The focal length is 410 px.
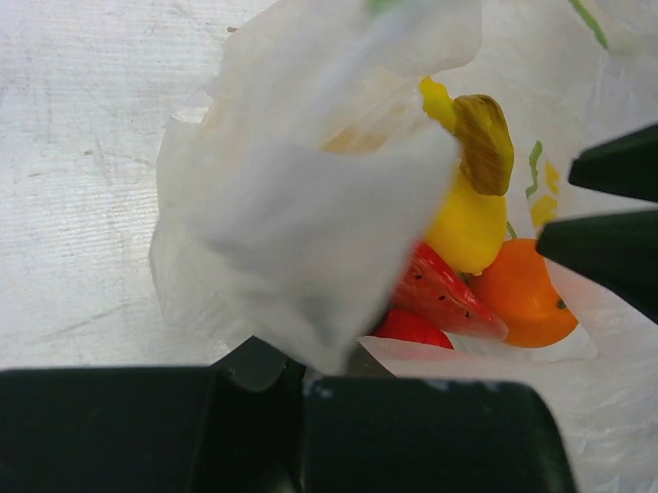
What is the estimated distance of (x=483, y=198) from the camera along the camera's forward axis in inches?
10.18

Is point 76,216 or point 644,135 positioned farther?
point 76,216

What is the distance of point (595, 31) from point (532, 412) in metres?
0.47

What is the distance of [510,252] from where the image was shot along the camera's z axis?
0.915ft

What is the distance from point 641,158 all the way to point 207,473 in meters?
0.17

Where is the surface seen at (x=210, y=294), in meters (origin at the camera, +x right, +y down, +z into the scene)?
(-0.071, 0.026, 0.246)

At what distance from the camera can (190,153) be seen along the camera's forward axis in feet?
0.80

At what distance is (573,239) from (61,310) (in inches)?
10.06

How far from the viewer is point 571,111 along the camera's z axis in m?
0.36

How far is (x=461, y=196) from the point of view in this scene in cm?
25.6

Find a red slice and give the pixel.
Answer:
(442, 298)

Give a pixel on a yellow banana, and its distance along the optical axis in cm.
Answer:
[468, 205], 25.6 cm

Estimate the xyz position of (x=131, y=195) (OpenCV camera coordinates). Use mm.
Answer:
(-118, -34, 243)

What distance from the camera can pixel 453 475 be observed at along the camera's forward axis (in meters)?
0.03

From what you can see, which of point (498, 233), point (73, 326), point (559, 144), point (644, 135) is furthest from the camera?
point (559, 144)

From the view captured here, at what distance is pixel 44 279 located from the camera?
8.91 inches

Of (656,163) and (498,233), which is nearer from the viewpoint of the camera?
(656,163)

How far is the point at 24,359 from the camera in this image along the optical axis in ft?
0.73

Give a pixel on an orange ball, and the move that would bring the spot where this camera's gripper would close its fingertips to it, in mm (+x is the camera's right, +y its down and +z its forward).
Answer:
(524, 293), offset (140, 12, 125)

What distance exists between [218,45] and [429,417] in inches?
11.22
